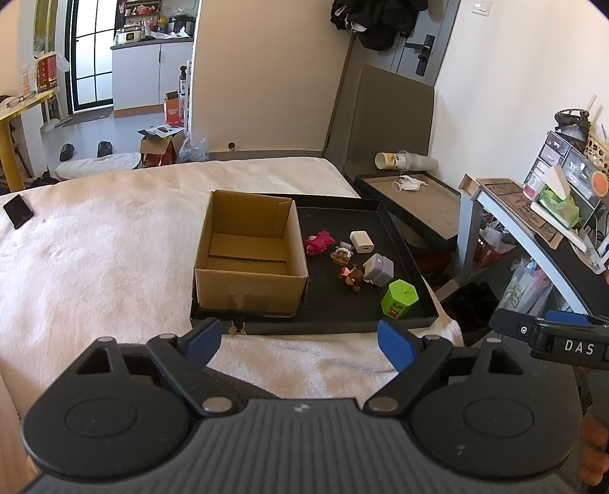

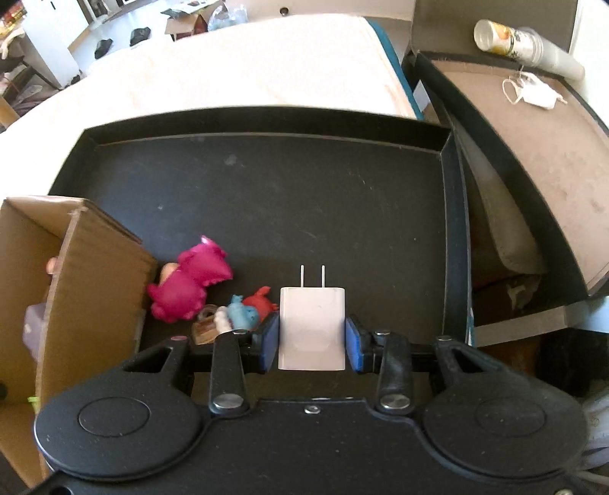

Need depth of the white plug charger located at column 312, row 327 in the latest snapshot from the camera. about 13 centimetres
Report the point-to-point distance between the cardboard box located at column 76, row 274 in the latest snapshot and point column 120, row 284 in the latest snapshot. about 4 centimetres
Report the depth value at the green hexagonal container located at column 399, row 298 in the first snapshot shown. about 45 centimetres
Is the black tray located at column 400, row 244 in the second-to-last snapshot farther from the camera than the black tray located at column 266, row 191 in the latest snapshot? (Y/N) Y
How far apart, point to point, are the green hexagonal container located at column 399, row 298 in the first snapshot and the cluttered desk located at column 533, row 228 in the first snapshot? about 28 centimetres
